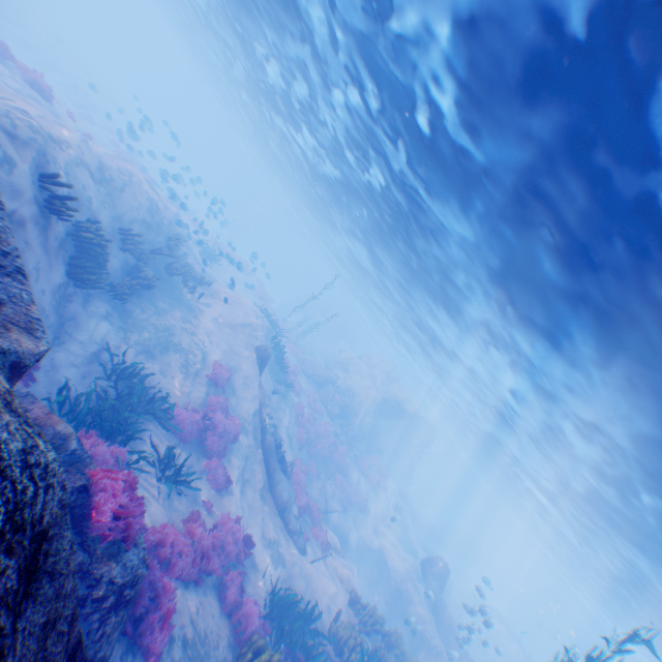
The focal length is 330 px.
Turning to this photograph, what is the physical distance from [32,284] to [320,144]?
18.9 meters

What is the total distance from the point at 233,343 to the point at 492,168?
14.0 m

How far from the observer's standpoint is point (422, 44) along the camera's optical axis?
8836mm

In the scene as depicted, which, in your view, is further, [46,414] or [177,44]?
[177,44]

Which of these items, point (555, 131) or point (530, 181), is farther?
point (530, 181)

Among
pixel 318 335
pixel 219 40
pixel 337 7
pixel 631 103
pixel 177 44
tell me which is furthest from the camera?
pixel 177 44

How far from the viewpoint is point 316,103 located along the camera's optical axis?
59.2ft

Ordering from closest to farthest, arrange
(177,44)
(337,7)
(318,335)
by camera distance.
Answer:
(337,7)
(318,335)
(177,44)

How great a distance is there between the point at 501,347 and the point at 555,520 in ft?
77.0

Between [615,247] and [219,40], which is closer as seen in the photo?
[615,247]

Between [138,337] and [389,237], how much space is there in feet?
50.3

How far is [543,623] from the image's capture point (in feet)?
161

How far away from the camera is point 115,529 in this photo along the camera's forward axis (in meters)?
4.89

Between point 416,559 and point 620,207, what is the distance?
106 feet

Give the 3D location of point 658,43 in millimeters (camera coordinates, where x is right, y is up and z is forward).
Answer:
(4818, 4224, 4871)

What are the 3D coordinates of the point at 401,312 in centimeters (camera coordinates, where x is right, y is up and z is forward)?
(682, 174, 3188)

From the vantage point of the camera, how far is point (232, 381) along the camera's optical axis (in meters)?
16.1

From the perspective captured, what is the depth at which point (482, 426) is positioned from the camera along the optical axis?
31.8 metres

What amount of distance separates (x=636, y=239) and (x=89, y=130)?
26247mm

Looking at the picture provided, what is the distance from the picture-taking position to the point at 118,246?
13.1 metres

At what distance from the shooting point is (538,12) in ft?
19.6

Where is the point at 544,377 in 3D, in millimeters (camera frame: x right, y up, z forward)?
(9312, -2007, 14430)

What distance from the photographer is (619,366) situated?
32.4ft
